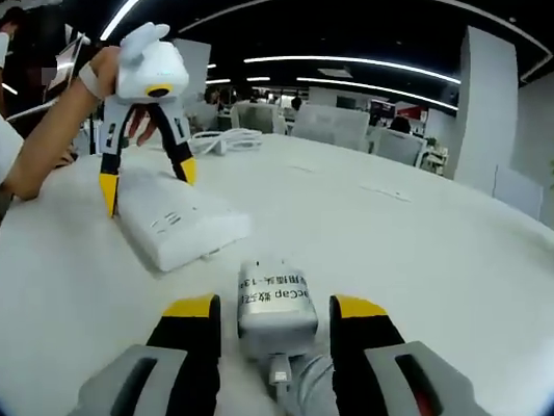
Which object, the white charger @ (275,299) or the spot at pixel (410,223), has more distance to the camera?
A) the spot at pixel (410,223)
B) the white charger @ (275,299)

A

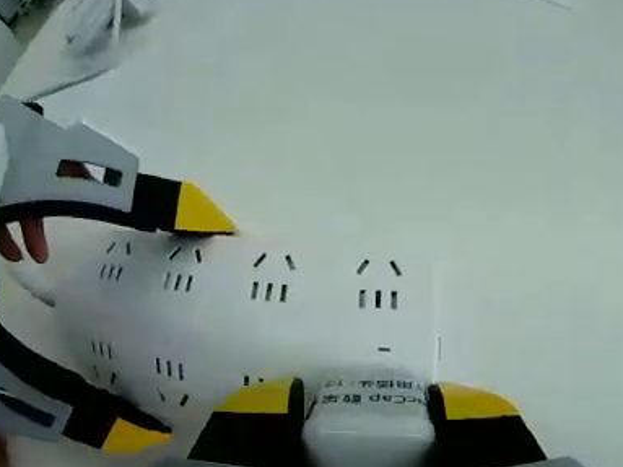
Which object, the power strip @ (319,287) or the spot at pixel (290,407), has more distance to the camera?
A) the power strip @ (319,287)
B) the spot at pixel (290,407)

A

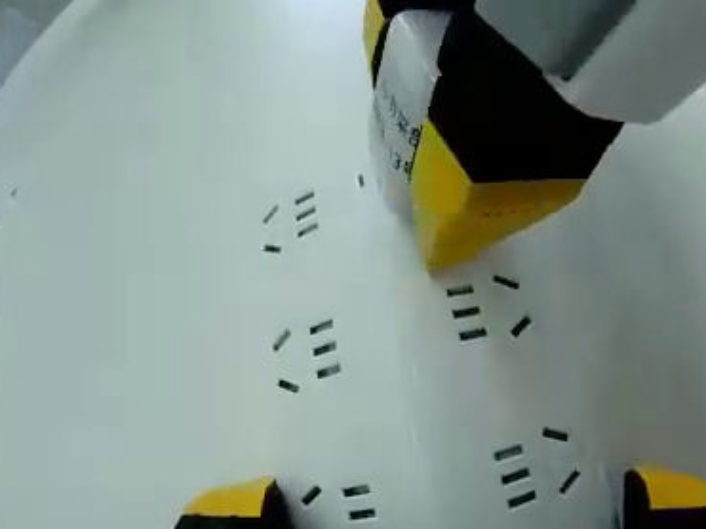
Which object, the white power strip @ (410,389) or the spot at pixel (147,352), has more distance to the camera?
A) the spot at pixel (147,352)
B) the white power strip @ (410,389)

A

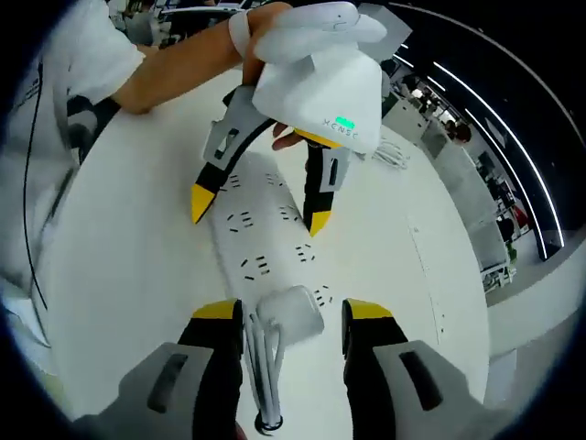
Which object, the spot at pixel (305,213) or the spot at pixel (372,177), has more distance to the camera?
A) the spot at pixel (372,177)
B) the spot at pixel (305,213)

A

